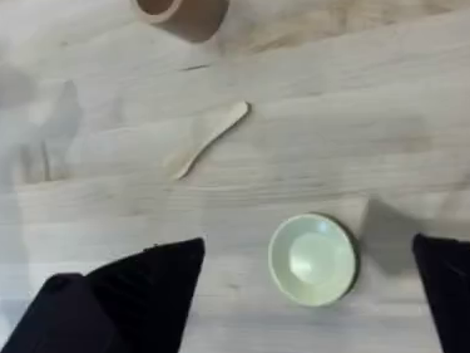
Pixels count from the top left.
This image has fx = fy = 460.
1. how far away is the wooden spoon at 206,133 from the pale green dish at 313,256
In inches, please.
The distance is about 6.2 inches.
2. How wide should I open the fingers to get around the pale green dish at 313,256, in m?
About 0.082 metres, judging by the image.
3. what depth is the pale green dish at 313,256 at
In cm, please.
Roughly 39.7 centimetres.
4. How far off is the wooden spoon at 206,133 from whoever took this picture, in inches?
Maybe 17.1 inches.
